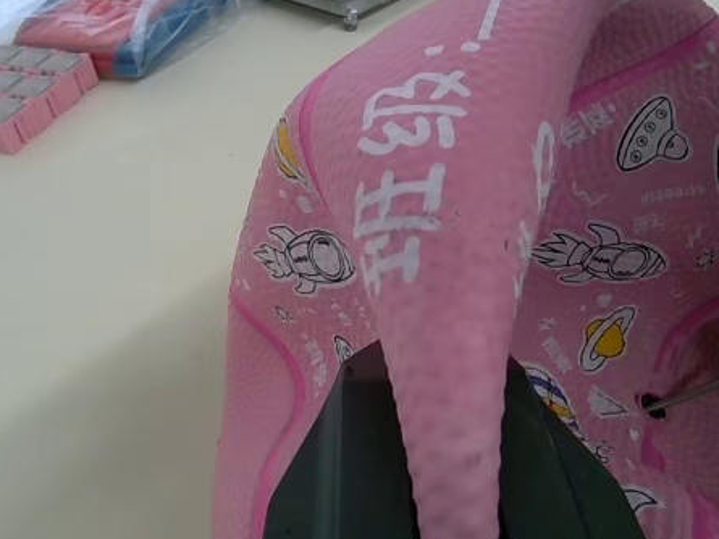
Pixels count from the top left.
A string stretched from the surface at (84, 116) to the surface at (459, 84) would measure 14.6 inches.
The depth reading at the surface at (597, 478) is 2.5 inches.
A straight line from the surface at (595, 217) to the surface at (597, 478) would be 3.7 inches long.
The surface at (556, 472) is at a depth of 2.5 inches.
